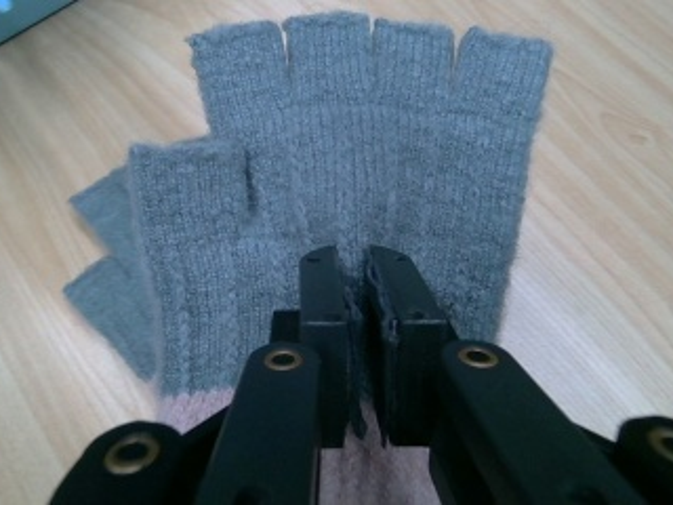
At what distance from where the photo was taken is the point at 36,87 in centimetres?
25.9

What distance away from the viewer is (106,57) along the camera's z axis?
26.7 centimetres

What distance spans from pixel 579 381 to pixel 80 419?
234mm

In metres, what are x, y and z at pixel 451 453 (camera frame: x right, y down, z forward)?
(0.017, 0.031, 0.071)

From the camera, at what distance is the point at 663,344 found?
228mm

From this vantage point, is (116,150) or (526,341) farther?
(116,150)

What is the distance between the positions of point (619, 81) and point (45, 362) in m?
0.347

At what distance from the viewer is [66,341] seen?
21.5 cm

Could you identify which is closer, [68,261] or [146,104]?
[68,261]

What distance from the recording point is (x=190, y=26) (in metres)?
0.276

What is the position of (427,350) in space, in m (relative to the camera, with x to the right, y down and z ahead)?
(0.015, 0.016, 0.076)

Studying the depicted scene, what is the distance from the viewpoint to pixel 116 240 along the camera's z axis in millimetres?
222

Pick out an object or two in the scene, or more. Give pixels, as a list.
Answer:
- glove (341, 190)

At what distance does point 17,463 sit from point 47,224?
116mm

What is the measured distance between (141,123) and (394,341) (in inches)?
9.10

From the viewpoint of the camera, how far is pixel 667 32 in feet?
0.938

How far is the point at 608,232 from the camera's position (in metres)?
0.245

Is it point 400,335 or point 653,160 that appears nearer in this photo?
point 400,335
